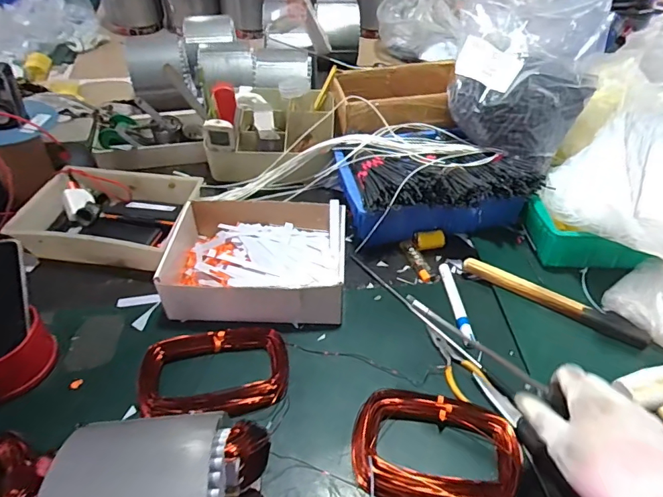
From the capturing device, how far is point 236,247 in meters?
0.705

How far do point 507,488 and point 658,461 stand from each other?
162 mm

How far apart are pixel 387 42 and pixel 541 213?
846 mm

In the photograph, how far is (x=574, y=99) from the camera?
0.718m

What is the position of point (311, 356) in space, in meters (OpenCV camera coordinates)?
(-0.026, 0.142, 0.615)

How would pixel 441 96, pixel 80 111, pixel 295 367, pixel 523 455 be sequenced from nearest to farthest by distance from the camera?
pixel 523 455 → pixel 295 367 → pixel 441 96 → pixel 80 111

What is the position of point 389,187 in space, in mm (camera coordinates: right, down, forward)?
(90, -95, 713)

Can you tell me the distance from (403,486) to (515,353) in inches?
9.34

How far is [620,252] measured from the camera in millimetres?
715

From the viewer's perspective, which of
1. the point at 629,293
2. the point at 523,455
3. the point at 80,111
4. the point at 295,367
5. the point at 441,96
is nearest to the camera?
the point at 523,455

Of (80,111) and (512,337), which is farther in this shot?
(80,111)

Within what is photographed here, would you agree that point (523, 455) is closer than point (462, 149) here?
Yes

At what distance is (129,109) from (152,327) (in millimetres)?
661

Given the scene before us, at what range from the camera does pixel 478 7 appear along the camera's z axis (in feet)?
2.442

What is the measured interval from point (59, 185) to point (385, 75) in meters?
0.636

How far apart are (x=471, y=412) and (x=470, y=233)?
1.140ft

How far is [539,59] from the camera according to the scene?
729 millimetres

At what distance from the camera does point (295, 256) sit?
0.698 metres

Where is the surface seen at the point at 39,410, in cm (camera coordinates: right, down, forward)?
(-34.4, 19.1, 56.2)

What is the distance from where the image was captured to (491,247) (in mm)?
766

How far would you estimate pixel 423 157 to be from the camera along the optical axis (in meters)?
0.753

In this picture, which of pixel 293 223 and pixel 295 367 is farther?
pixel 293 223

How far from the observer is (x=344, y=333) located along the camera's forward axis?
0.653 metres
